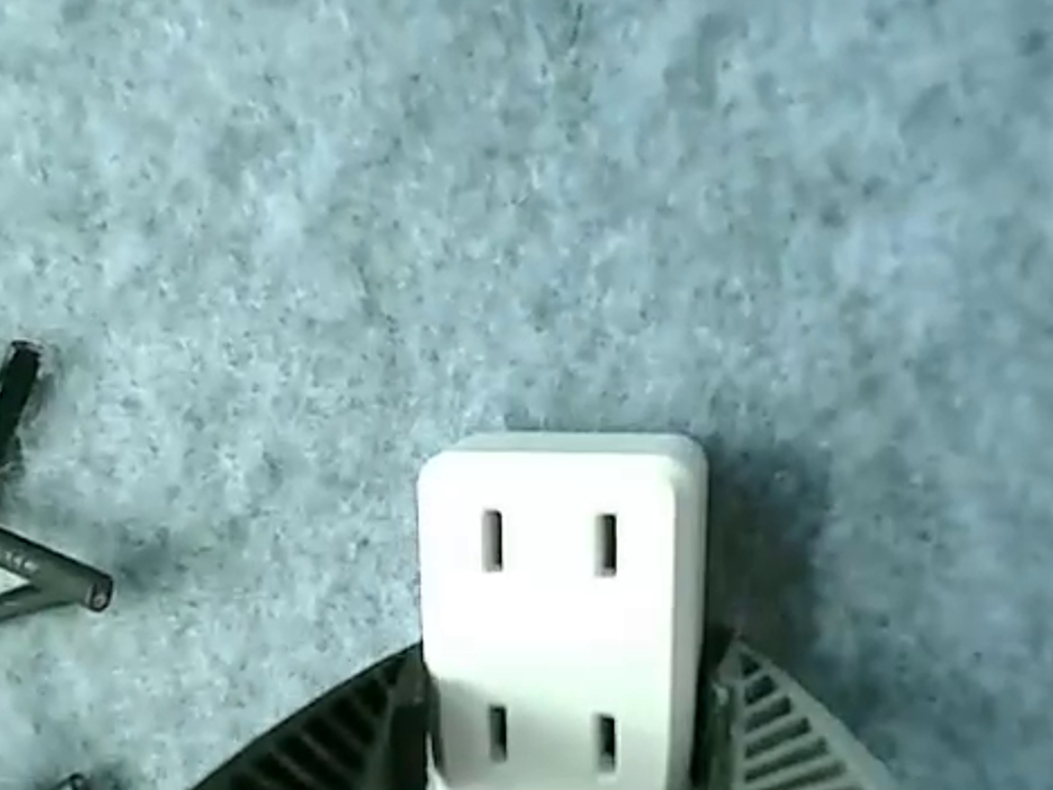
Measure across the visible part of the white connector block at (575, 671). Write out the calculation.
Actual size ≈ 3.0 cm
Endpoints: (427, 669), (695, 674)
Size in pixels = √((695 - 427)² + (674 - 669)²) = 268 px
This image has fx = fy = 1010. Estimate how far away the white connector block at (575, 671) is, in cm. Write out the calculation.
Distance from the camera = focal length × actual size / size in pixels = 1010 × 3.0 / 268 = 11.3 cm
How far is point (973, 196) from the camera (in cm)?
10.1
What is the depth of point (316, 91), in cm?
12.2
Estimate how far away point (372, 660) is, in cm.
13.7
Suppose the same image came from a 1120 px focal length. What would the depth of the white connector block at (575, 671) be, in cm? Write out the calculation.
Distance from the camera = focal length × actual size / size in pixels = 1120 × 3.0 / 268 = 12.5 cm
